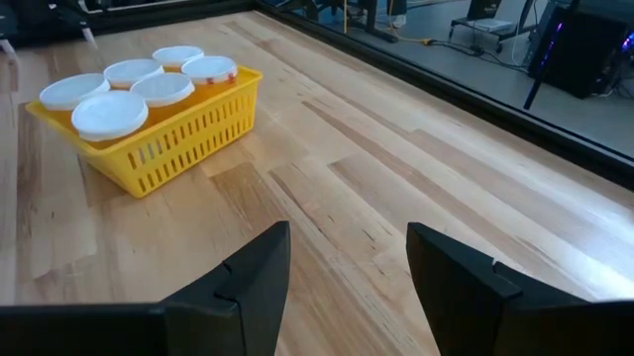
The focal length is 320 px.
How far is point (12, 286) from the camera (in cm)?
19.1
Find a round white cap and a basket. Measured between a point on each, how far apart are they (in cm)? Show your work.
Round white cap: pixel (165, 88), depth ≈ 23.9 cm
Basket: pixel (153, 156), depth ≈ 23.2 cm
Gap in the image plane ≈ 5.2 cm
Depth gap = 23.9 − 23.2 = 0.7 cm
Straight-line distance = √(gap in the image plane² + depth gap²) = √(5.2² + 0.7²) = 5.2 cm
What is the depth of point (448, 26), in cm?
336.3
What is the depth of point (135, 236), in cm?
22.1
